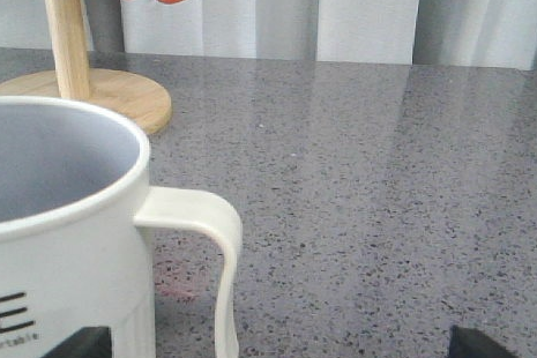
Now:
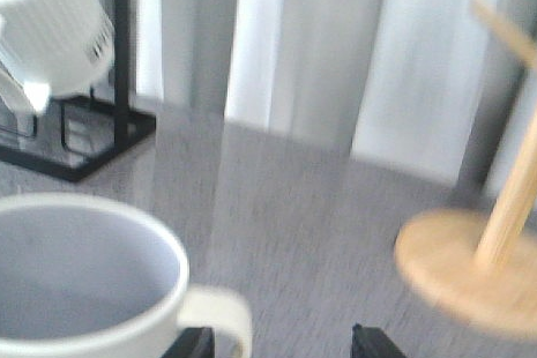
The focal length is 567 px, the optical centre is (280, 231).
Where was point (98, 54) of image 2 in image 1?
out of view
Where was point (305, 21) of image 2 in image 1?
out of view
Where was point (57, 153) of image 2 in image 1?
out of view
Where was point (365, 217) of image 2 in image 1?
out of view
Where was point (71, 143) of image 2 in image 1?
out of view
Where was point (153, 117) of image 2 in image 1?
out of view
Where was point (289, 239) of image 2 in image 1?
out of view
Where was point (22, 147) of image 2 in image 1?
out of view
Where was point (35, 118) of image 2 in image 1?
out of view
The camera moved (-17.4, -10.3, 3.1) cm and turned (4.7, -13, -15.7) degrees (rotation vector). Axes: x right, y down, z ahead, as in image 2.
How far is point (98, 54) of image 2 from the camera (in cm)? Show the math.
Same point in image 1: out of view, so can't triangulate
Estimated depth: about 40.6 cm
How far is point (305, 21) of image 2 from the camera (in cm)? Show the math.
Same point in image 1: out of view, so can't triangulate
Estimated depth: about 53.4 cm
